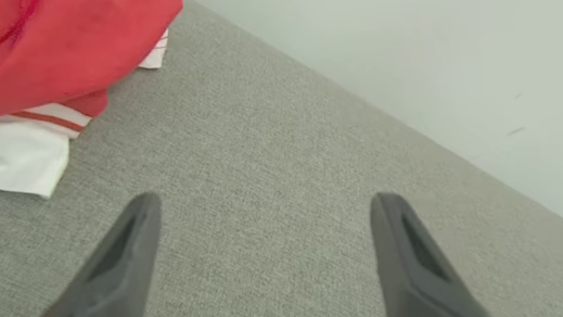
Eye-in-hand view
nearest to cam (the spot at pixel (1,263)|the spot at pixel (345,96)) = The spot at pixel (1,263).
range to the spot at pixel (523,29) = 56 cm.
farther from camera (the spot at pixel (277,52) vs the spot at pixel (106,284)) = The spot at pixel (277,52).
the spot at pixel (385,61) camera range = 59 cm.
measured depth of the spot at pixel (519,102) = 60 cm.
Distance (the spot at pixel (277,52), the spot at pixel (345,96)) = 6 cm.
